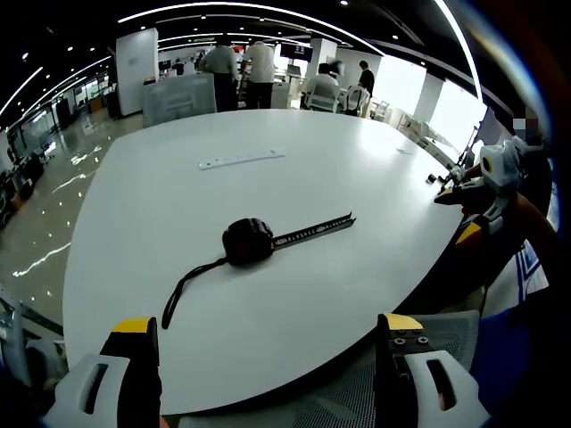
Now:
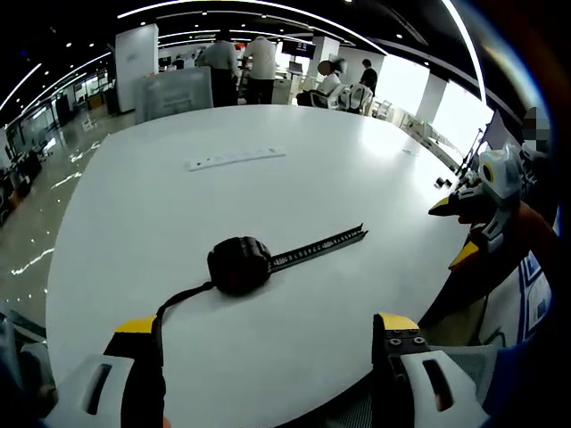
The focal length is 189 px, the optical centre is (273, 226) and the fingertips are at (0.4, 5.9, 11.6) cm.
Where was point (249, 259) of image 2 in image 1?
[257, 235]
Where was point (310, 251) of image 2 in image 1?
[305, 234]
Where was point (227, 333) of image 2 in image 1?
[238, 300]
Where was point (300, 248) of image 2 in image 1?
[297, 231]
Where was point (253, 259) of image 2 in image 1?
[260, 233]
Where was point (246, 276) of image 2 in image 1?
[254, 251]
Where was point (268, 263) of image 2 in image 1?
[271, 242]
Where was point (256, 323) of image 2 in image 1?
[262, 291]
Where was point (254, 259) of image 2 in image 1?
[261, 234]
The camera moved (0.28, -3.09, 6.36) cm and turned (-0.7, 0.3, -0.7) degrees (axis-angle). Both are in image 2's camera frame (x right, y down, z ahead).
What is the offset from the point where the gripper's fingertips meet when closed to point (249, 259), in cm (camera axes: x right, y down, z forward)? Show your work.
Match in image 1: (257, 235)
Lens distortion: small
With the camera's turn undone = (257, 235) rotated by (0.7, -0.3, 0.7) degrees = (256, 232)
Parallax in y = 232 − 259 = -27 px
Pixels from centre = 232 − 226 = 6 px
Depth = (focal length × move down − pixels from centre × move ahead) ÷ parallax = (189 × (-3.09) − 6 × 6.36) ÷ (-27) = (-584.01 − 38.16) ÷ (-27) = -622.17 ÷ (-27) = 23.0 cm
Right of the camera ≈ -3.0 cm
Down from the camera ≈ 4.2 cm
Offset = (right, down, depth) − fingertips = (-3.0, 4.2, 23.0) − (0.4, 5.9, 11.6) = (-3.4, -1.7, 11.4) cm
Between the fingers? no
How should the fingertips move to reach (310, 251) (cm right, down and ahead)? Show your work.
Match in image 1: (305, 234)
Lens distortion: small
With the camera's turn undone = (305, 234) rotated by (0.7, -0.3, 0.7) degrees = (304, 232)
Parallax in y = 232 − 251 = -19 px
Pixels from centre = 232 − 226 = 6 px
Depth = (focal length × move down − pixels from centre × move ahead) ÷ parallax = (189 × (-3.09) − 6 × 6.36) ÷ (-19) = (-584.01 − 38.16) ÷ (-19) = -622.17 ÷ (-19) = 32.7 cm
Right of the camera ≈ 6.4 cm
Down from the camera ≈ 4.5 cm
Offset = (right, down, depth) − fingertips = (6.4, 4.5, 32.7) − (0.4, 5.9, 11.6) = (6.0, -1.4, 21.1) cm
Between the fingers? no
